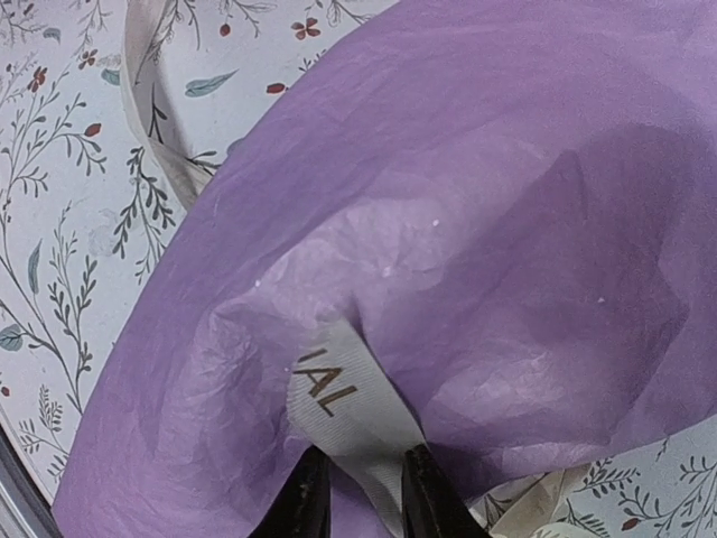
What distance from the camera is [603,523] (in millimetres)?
130

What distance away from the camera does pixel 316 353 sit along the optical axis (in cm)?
7.5

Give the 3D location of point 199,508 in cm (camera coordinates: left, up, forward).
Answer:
(4.7, -7.1, 8.9)

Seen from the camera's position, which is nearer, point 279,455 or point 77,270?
point 279,455

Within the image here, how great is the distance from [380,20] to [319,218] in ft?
0.273

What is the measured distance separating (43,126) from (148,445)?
0.632 feet

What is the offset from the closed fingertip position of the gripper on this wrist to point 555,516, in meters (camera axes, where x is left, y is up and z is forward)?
(-0.087, -0.061, 0.039)

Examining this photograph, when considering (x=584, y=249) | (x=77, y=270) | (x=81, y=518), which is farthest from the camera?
(x=77, y=270)

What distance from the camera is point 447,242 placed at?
2.52 inches

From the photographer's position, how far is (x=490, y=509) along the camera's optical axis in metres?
0.134

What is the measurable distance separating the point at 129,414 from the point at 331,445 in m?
0.063

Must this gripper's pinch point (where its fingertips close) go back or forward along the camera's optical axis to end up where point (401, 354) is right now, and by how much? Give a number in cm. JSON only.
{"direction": "back", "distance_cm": 2.0}

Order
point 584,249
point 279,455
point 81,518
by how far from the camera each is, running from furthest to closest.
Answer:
point 81,518 > point 279,455 > point 584,249

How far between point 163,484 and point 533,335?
0.105 m

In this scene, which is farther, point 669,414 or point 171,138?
point 171,138

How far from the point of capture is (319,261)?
71mm

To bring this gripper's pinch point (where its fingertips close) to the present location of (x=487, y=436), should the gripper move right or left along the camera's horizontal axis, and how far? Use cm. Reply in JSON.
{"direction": "right", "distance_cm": 2.8}

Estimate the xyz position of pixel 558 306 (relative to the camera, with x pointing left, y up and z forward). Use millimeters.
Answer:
(-38, -8, 66)

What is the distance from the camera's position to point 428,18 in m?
0.098

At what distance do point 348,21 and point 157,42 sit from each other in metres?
0.102

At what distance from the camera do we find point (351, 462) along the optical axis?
8.3cm

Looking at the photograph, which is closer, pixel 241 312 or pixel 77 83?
pixel 241 312

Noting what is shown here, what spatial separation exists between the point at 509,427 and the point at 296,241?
0.062m

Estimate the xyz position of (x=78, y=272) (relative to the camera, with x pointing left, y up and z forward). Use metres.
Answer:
(0.134, -0.003, 0.148)

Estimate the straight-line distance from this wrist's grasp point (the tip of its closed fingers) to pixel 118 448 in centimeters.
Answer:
7.8

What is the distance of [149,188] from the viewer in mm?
150

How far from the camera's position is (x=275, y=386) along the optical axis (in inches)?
3.12
